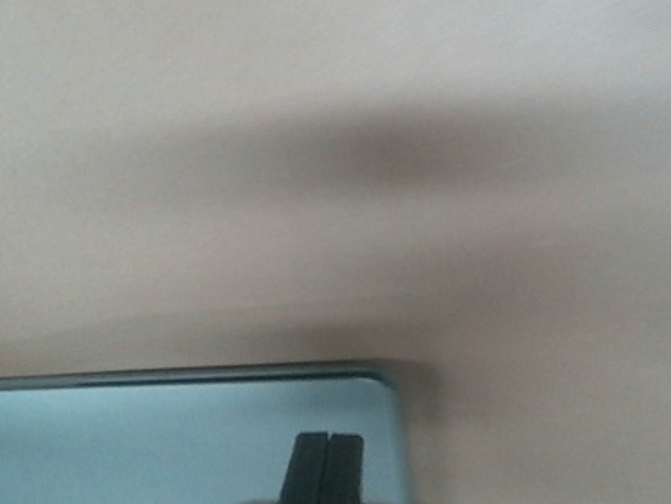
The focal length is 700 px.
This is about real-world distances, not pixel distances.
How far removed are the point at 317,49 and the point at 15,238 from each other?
0.459 feet

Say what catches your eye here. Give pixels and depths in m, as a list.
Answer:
- lid (69, 474): 0.291 m

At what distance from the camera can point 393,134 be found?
0.24 metres

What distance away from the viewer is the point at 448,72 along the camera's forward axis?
0.23m

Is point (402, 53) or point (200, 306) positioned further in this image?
point (200, 306)

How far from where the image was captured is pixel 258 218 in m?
0.26

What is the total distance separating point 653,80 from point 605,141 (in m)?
0.03

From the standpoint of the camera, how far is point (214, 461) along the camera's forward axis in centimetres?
27.5

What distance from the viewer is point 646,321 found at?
239 mm

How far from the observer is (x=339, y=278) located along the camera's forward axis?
25.6 cm

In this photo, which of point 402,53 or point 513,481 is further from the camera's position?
point 513,481

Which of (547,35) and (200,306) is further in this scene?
(200,306)

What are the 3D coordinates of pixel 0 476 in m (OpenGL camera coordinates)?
(-0.138, -0.092, -0.298)

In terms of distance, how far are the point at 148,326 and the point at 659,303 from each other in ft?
0.62

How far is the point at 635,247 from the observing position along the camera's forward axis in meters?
0.23

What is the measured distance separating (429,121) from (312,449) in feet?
0.41

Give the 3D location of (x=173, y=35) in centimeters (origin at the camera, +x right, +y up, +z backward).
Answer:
(-5.7, 7.6, -24.5)

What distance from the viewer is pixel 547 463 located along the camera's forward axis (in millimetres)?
259
